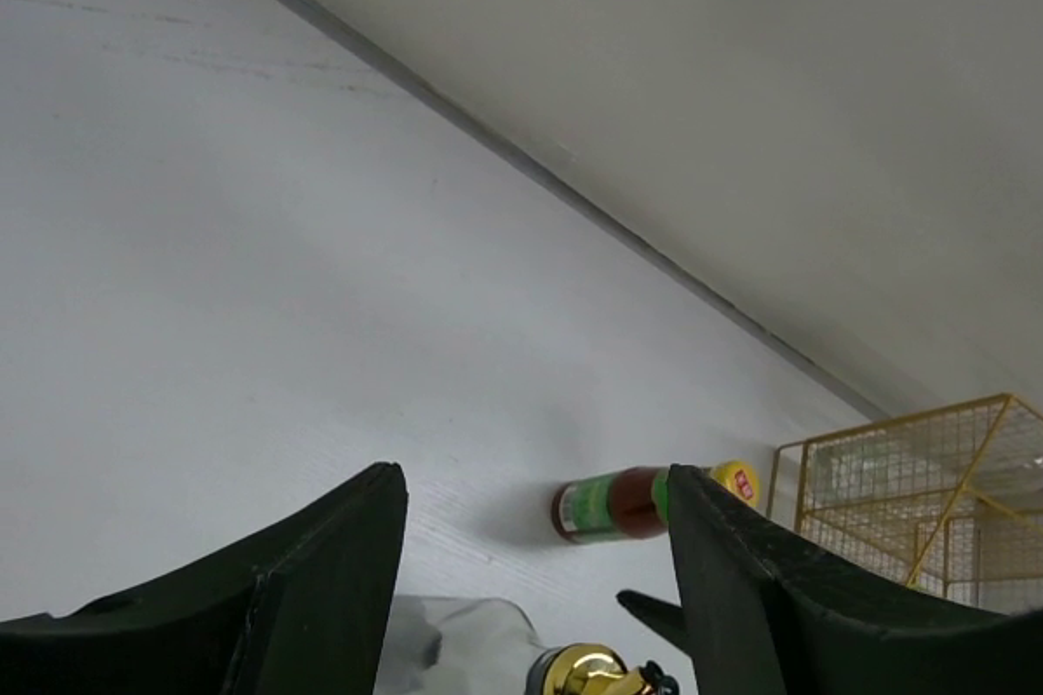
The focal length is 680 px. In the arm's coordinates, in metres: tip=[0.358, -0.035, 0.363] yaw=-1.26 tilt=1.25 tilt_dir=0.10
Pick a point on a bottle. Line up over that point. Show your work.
Bottle: at (465, 666)
Going straight down, the gripper lands at: (265, 571)
Offset right in the picture ≈ 0.062 m
Offset up in the picture ≈ -0.050 m
Picture right, in the arm's axes = (cos(yaw), sin(yaw)) = (cos(-1.26), sin(-1.26)) = (0.306, -0.952)
Picture up, in the arm's axes = (-sin(yaw), cos(yaw)) = (0.952, 0.306)
Move = offset right × picture right + offset up × picture up = 0.062 × (0.306, -0.952) + (-0.050) × (0.952, 0.306) = (-0.029, -0.074) m
New position = tip + move = (0.358, -0.035) + (-0.029, -0.074) = (0.329, -0.109) m
Distance to move = √((-0.029)² + (-0.074)²) = 0.079 m
Lined up to begin with (within 0.02 m)? 0.079 ≥ 0.02, so no
